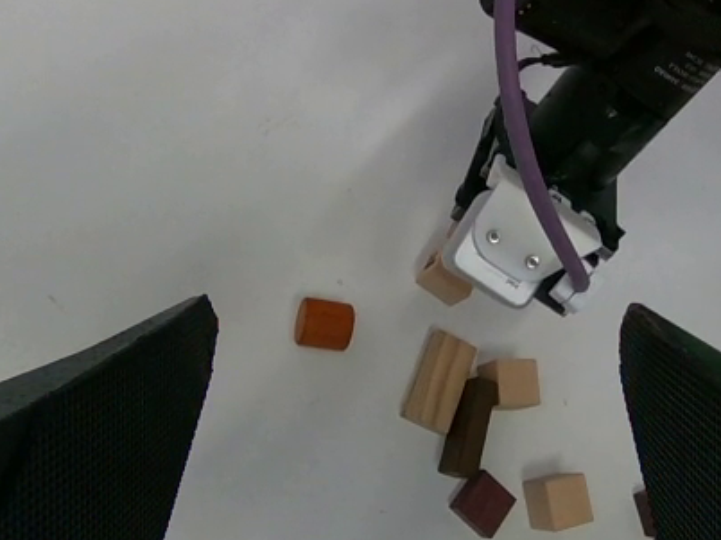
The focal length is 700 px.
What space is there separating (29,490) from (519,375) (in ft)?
1.266

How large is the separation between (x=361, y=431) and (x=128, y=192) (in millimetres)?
201

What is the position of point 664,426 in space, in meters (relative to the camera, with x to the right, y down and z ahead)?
(0.050, 0.026, 0.113)

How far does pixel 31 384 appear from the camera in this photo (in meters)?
0.104

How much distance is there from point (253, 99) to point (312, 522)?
269mm

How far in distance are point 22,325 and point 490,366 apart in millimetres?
272

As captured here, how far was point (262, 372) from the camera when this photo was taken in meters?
0.431

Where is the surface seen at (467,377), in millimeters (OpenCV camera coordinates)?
(70, 69, 452)

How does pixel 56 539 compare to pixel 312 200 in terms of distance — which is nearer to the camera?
pixel 56 539

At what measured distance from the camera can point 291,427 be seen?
1.402 feet

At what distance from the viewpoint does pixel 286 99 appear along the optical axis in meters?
0.481

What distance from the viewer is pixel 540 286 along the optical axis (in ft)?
0.966

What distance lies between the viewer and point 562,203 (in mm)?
327

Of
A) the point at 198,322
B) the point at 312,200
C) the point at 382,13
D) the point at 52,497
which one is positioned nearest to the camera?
the point at 52,497

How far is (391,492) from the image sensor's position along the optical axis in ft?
1.424

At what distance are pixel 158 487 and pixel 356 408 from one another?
1.042ft

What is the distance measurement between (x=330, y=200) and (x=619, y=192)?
0.794ft

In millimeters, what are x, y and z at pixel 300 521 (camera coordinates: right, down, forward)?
(-33, 143, 415)

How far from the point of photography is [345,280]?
46.1cm

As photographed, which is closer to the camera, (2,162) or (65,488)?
(65,488)

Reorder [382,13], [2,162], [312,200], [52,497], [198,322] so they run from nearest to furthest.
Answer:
1. [52,497]
2. [198,322]
3. [2,162]
4. [312,200]
5. [382,13]

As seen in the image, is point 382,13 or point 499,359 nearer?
point 499,359

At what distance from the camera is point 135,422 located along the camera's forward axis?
0.119 m
